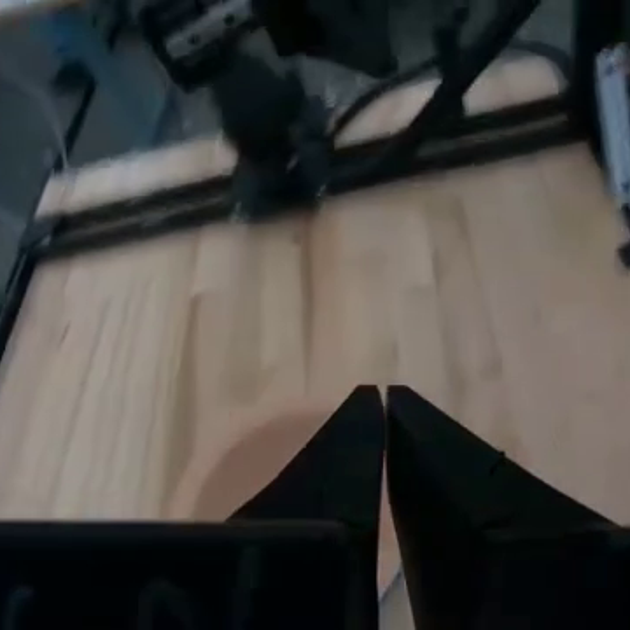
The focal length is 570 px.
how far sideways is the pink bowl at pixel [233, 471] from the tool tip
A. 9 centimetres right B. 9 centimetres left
B. 9 centimetres left

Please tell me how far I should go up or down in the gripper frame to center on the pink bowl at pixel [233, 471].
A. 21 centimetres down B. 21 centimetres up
A. 21 centimetres down

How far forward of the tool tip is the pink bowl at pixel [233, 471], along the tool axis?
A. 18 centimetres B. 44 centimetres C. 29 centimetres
C. 29 centimetres

